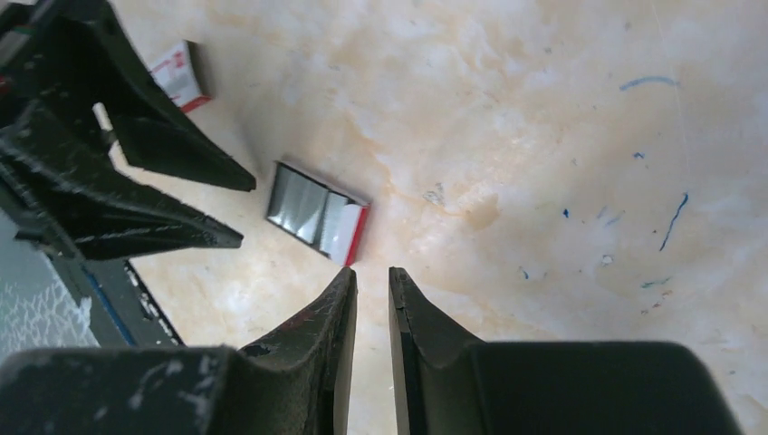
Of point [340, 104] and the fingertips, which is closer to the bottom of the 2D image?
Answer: The fingertips.
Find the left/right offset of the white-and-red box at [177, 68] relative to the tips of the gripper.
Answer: 0.137 m left.
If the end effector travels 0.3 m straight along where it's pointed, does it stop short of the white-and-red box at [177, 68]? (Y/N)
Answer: N.
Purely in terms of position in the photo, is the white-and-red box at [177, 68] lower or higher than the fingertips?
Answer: Higher.
